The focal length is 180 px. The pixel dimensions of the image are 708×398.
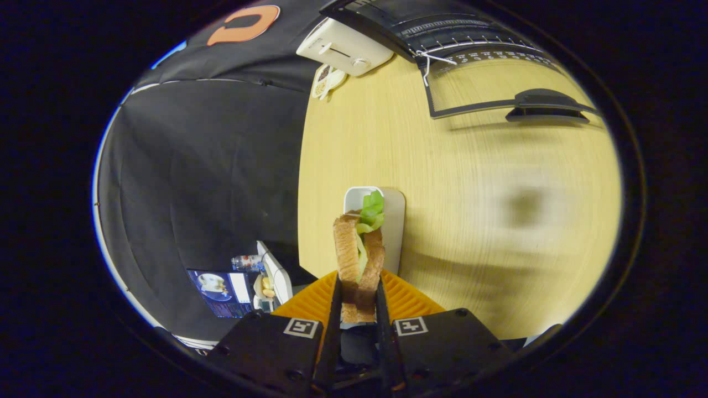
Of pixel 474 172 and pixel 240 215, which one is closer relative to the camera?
pixel 474 172

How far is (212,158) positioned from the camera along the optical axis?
619 mm

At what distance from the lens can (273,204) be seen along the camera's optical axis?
0.909 metres

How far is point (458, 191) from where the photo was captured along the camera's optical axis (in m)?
0.169

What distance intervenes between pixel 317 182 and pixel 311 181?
31 mm

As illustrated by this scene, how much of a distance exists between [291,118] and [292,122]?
2.7 cm

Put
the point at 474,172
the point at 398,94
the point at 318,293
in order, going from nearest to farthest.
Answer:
the point at 318,293 → the point at 474,172 → the point at 398,94

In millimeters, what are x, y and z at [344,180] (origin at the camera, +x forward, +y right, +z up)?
(308, -23, 51)

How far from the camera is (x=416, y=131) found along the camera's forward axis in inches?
8.22

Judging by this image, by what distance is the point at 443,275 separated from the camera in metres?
0.172

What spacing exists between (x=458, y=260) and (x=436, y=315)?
0.387 feet

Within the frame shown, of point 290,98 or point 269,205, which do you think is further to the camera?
point 269,205

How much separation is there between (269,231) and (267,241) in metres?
0.077

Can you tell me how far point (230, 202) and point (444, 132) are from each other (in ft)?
3.154

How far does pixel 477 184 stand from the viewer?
154mm

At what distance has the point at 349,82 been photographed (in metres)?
0.324

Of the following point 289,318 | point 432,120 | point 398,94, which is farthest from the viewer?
point 398,94

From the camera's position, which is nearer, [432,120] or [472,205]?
[472,205]

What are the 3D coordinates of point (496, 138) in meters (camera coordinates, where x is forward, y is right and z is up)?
(0.134, 0.144, 0.081)

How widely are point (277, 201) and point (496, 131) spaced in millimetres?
980

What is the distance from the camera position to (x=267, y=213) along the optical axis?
2.969 ft

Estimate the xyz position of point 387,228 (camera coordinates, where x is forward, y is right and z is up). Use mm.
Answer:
(196, 32, -27)

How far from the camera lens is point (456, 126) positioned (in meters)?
0.167
